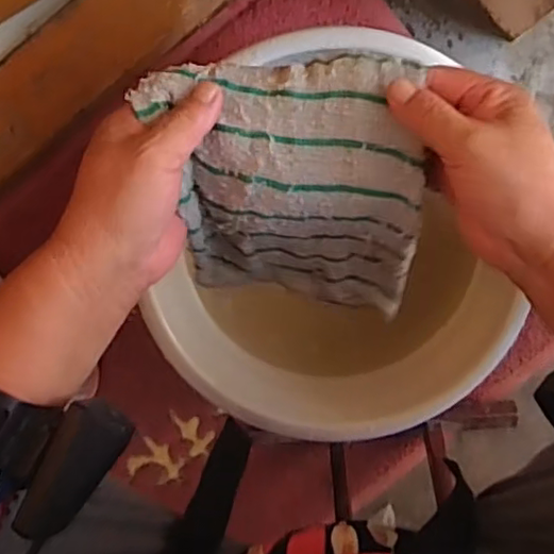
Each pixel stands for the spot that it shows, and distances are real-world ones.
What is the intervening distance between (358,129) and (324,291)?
0.452 feet

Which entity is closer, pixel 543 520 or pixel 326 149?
pixel 326 149

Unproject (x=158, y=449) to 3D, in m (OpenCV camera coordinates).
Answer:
(-0.141, 0.205, 0.815)

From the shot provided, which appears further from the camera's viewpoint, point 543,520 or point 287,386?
point 287,386

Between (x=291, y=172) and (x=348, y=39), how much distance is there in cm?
28.5

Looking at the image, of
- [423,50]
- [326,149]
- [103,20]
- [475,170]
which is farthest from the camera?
[103,20]

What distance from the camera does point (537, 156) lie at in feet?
1.049

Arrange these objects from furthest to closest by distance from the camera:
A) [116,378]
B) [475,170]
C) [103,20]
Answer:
[116,378]
[103,20]
[475,170]

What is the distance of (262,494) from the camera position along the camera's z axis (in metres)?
0.842

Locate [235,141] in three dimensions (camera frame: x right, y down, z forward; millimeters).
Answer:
(-23, -73, 365)

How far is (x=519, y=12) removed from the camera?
670 millimetres

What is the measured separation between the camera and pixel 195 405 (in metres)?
0.813

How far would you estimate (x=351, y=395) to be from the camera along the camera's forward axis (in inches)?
29.30

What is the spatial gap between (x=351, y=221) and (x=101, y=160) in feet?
0.483

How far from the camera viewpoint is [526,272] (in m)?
0.341

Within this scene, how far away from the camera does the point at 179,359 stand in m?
0.639

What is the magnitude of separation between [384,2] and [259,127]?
17.95 inches

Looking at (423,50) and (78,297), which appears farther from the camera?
(423,50)

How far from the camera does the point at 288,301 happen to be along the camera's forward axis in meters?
0.744

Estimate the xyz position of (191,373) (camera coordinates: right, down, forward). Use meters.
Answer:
(-0.081, 0.092, 0.645)

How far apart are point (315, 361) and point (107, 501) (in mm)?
327

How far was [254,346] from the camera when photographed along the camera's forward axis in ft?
2.446

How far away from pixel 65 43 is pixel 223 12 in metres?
0.175
